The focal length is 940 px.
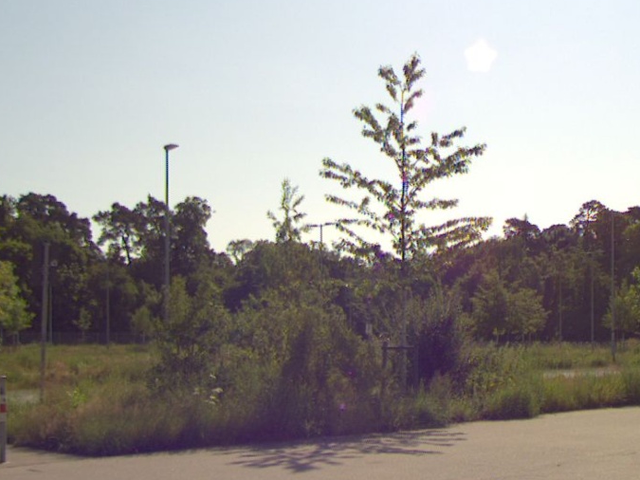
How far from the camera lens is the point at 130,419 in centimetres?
1176

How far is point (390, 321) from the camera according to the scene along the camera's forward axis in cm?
1872

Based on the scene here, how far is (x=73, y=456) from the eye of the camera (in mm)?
11086

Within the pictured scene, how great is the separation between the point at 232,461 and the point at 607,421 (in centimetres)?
739

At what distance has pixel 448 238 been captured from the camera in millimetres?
16327

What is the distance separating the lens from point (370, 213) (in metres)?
16.7

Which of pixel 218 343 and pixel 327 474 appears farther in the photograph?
pixel 218 343

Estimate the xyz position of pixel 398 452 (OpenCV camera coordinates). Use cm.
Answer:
(94, 243, 1096)

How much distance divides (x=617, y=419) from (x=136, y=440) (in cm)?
821

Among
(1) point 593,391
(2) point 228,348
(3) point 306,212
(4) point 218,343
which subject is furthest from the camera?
(3) point 306,212

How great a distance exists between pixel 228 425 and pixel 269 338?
7.91 ft

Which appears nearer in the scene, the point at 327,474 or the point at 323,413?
the point at 327,474

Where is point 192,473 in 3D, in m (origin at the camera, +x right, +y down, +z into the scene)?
(-1.31, 2.29, 9.48)

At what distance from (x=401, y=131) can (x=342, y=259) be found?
2.33m

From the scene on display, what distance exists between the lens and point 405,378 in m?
16.9

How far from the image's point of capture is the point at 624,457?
33.1 ft

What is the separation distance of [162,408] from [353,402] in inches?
139

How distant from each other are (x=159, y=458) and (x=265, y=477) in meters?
2.31

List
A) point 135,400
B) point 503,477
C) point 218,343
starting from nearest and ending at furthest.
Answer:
point 503,477 → point 135,400 → point 218,343

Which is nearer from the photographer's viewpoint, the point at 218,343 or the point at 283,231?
the point at 218,343

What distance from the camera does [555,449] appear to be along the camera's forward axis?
36.5 feet

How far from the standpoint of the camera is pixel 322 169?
16.3 metres

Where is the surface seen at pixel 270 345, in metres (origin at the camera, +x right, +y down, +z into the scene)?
(-0.83, 1.73, 15.94)
